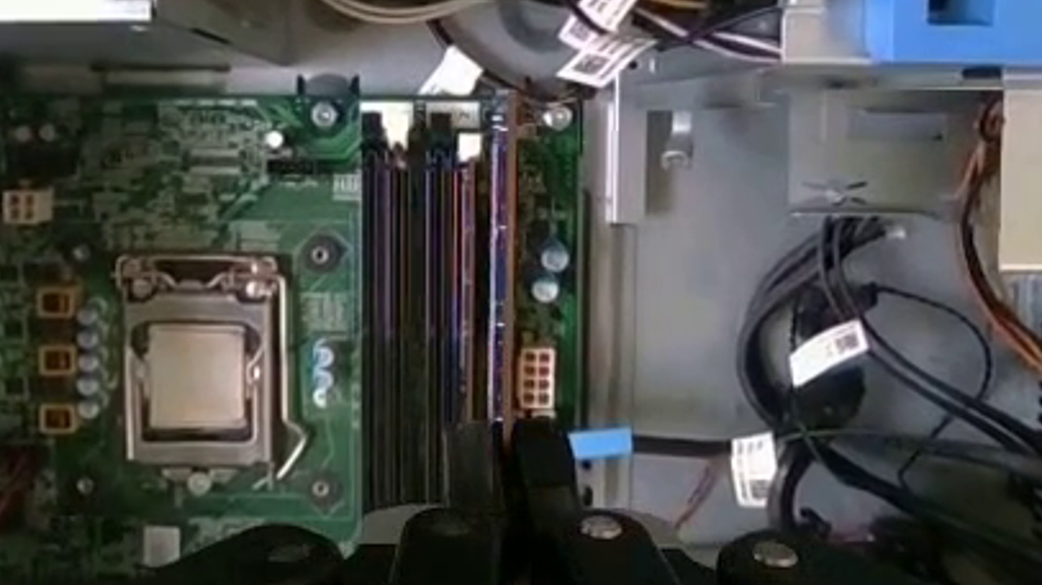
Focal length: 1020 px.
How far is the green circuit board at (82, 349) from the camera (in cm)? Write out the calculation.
Real size ≈ 15.3 cm
Endpoints: (80, 99), (84, 576)
Apparent size = √((84 − 80)² + (576 − 99)²) = 477 px
Distance from the camera = focal length × real size ÷ apparent size = 1020 × 15.3 ÷ 477 = 32.7 cm
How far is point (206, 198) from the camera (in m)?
0.317
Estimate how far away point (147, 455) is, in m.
0.317
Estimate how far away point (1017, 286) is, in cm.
32.7
